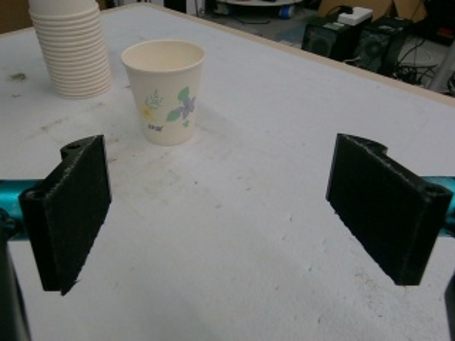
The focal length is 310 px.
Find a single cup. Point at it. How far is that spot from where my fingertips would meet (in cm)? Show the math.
Where the fingertips would meet: pixel (219, 188), depth ≈ 11.2 cm
Single cup: pixel (165, 88), depth ≈ 25.5 cm
Ahead = object depth − fingertip depth = 25.5 − 11.2 = 14.3 cm
Right of the fingertips ≈ -3.3 cm
Down from the fingertips ≈ -7.4 cm
Total distance = √(ahead² + right² + down²) = √(14.3² + (-3.3)² + (-7.4)²) = 16.4 cm
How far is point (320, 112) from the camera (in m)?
0.347
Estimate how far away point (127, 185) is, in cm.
26.2
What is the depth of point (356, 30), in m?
1.525
